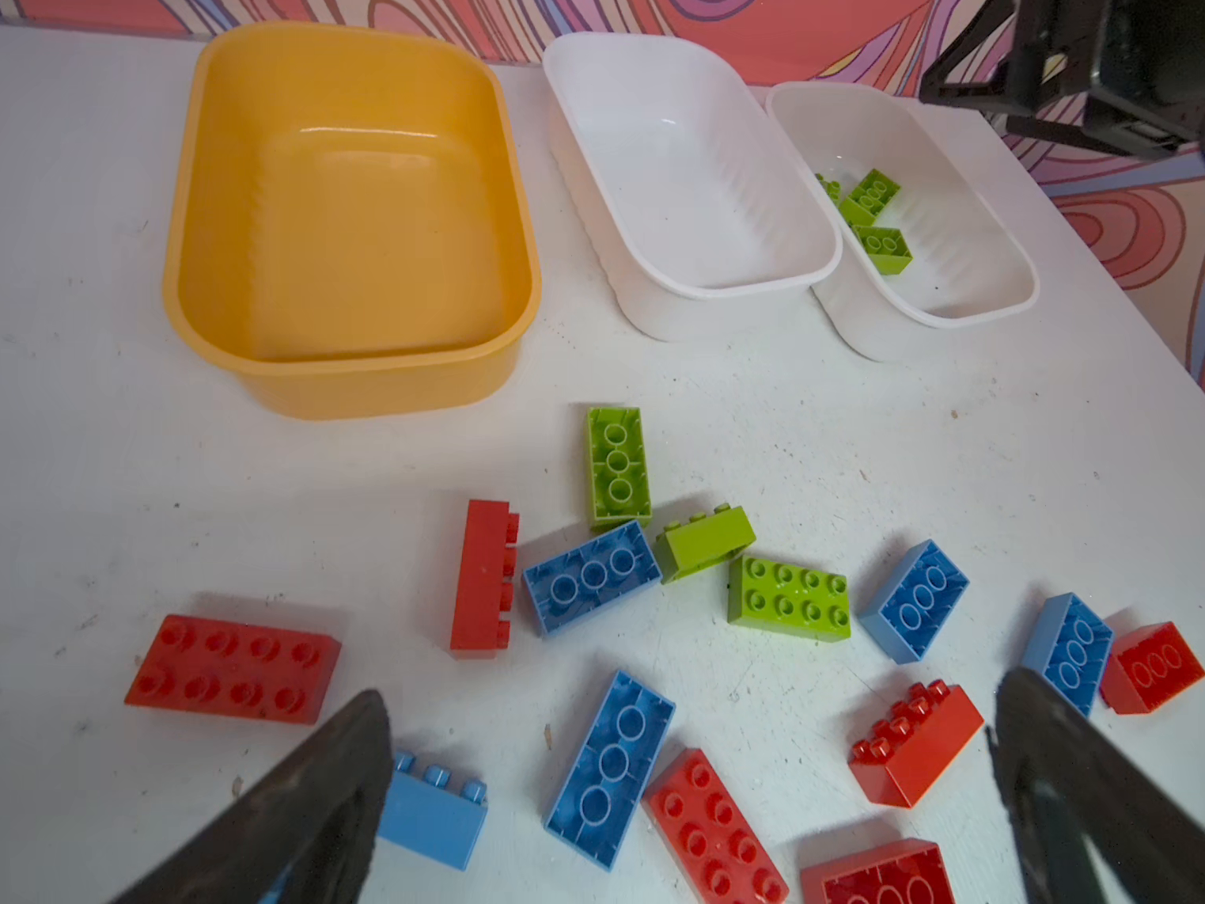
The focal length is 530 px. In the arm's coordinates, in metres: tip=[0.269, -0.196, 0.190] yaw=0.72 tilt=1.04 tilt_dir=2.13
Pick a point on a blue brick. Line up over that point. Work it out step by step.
Blue brick: pixel (588, 819)
Spot straight below the gripper: (536, 758)
Gap right in the picture ≈ 0.022 m
Gap up in the picture ≈ -0.021 m
Picture right, in the arm's axes = (cos(yaw), sin(yaw)) = (cos(0.72), sin(0.72)) = (0.752, 0.659)
Picture up, in the arm's axes = (-sin(yaw), cos(yaw)) = (-0.659, 0.752)
Move = gap right * picture right + gap up * picture up = 0.022 * (0.752, 0.659) + (-0.021) * (-0.659, 0.752) = (0.030, -0.001) m
New position = tip + move = (0.269, -0.196) + (0.030, -0.001) = (0.299, -0.197) m
Distance to move = sqrt(0.030^2 + (-0.001)^2) = 0.030 m
Lined up already (within 0.02 m)? 0.030 >= 0.02, so no
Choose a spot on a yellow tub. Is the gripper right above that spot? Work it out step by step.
Yellow tub: pixel (350, 275)
Spot straight below the gripper: (536, 758)
Gap right in the picture ≈ -0.139 m
Gap up in the picture ≈ 0.242 m
Picture right, in the arm's axes = (cos(yaw), sin(yaw)) = (cos(0.72), sin(0.72)) = (0.752, 0.659)
Picture up, in the arm's axes = (-sin(yaw), cos(yaw)) = (-0.659, 0.752)
Move = gap right * picture right + gap up * picture up = -0.139 * (0.752, 0.659) + 0.242 * (-0.659, 0.752) = (-0.264, 0.090) m
New position = tip + move = (0.269, -0.196) + (-0.264, 0.090) = (0.005, -0.106) m
Distance to move = sqrt((-0.264)^2 + 0.090^2) = 0.279 m
Lined up (within 0.02 m)? 0.279 >= 0.02, so no
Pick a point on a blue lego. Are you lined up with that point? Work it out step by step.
Blue lego: pixel (904, 615)
Spot straight below the gripper: (536, 758)
Gap right in the picture ≈ 0.201 m
Gap up in the picture ≈ 0.066 m
Picture right, in the arm's axes = (cos(yaw), sin(yaw)) = (cos(0.72), sin(0.72)) = (0.752, 0.659)
Picture up, in the arm's axes = (-sin(yaw), cos(yaw)) = (-0.659, 0.752)
Move = gap right * picture right + gap up * picture up = 0.201 * (0.752, 0.659) + 0.066 * (-0.659, 0.752) = (0.108, 0.182) m
New position = tip + move = (0.269, -0.196) + (0.108, 0.182) = (0.377, -0.014) m
Distance to move = sqrt(0.108^2 + 0.182^2) = 0.212 m
Lined up (within 0.02 m)? 0.212 >= 0.02, so no
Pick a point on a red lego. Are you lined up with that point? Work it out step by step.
Red lego: pixel (218, 668)
Spot straight below the gripper: (536, 758)
Gap right in the picture ≈ -0.131 m
Gap up in the picture ≈ 0.030 m
Picture right, in the arm's axes = (cos(yaw), sin(yaw)) = (cos(0.72), sin(0.72)) = (0.752, 0.659)
Picture up, in the arm's axes = (-sin(yaw), cos(yaw)) = (-0.659, 0.752)
Move = gap right * picture right + gap up * picture up = -0.131 * (0.752, 0.659) + 0.030 * (-0.659, 0.752) = (-0.118, -0.064) m
New position = tip + move = (0.269, -0.196) + (-0.118, -0.064) = (0.151, -0.260) m
Distance to move = sqrt((-0.118)^2 + (-0.064)^2) = 0.134 m
Lined up (within 0.02 m)? 0.134 >= 0.02, so no
